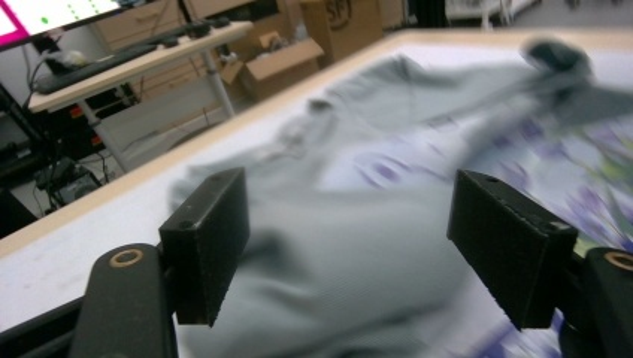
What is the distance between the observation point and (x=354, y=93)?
356mm

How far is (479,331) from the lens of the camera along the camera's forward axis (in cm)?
12.9

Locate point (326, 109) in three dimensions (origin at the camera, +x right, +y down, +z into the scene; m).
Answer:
(0.009, -0.075, 0.344)

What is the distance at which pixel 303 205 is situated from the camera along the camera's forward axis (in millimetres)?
223

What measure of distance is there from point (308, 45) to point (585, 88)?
7.256 ft

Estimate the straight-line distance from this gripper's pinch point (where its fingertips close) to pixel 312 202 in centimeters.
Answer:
11.1

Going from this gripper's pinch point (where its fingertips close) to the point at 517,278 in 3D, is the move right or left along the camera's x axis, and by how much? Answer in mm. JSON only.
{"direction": "right", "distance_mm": 36}

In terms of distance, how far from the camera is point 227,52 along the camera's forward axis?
2.201 metres

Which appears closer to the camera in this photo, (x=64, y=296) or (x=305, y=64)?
(x=64, y=296)

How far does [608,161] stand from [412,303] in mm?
137

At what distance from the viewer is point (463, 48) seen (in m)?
0.402

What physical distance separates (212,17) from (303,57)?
2.337 ft

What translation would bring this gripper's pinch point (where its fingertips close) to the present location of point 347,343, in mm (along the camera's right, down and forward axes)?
(3, 62, 25)

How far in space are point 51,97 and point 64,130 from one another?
1460 mm

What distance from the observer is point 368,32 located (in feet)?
8.120

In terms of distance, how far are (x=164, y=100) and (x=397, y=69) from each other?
149.0 centimetres

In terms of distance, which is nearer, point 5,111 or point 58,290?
point 58,290

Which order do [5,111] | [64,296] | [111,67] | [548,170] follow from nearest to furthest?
[548,170], [64,296], [111,67], [5,111]

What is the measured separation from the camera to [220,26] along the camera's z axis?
132.5 cm

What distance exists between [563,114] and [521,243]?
205 mm

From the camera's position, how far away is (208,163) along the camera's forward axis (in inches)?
12.50

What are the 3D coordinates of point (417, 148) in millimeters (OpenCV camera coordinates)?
(77, -25, 250)

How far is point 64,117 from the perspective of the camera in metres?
2.167

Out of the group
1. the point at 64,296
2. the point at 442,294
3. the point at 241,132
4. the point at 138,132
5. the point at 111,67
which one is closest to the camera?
the point at 442,294

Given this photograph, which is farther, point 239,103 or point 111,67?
point 239,103

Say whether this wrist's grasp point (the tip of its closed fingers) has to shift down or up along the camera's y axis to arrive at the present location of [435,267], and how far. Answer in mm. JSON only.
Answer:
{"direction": "down", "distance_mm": 35}

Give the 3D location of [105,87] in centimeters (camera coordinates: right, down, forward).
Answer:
(-70.5, -31.0, 106.9)
